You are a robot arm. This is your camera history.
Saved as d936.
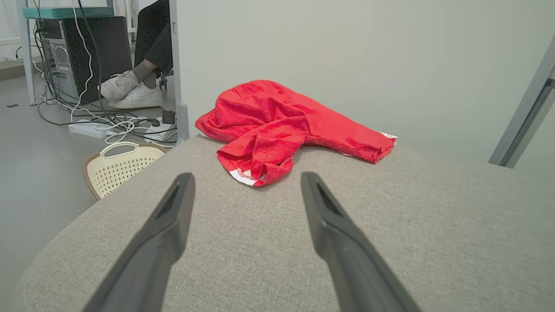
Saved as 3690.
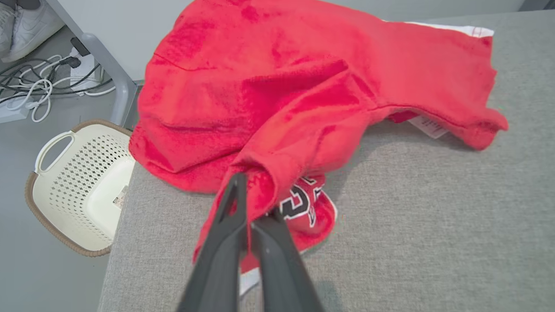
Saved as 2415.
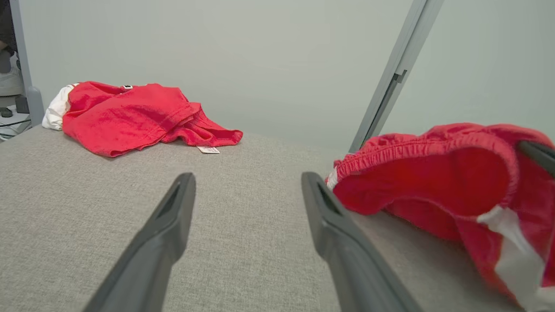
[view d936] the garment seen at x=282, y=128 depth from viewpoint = 394 mm
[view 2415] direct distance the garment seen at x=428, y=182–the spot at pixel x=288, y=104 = 520 mm
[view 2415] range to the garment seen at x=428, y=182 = 269 mm
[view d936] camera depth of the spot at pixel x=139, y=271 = 64 mm
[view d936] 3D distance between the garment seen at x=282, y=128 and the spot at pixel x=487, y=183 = 297 mm
